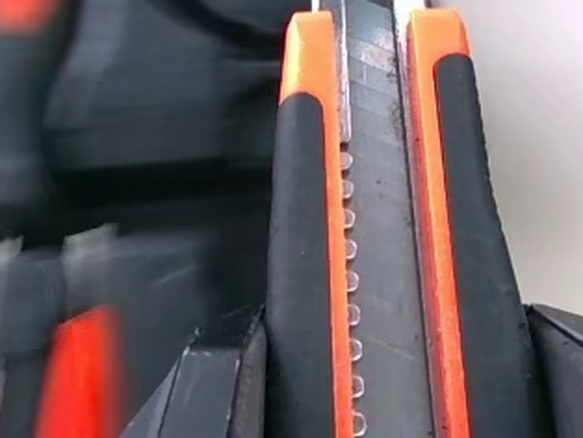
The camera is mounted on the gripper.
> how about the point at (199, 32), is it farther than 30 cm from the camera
No
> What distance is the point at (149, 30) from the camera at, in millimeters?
About 169 mm
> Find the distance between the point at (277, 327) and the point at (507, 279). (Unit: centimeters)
About 2.9 cm
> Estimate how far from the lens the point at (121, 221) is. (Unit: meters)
About 0.153 m
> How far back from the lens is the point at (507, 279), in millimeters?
About 90 mm
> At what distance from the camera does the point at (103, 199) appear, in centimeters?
About 15.7 cm
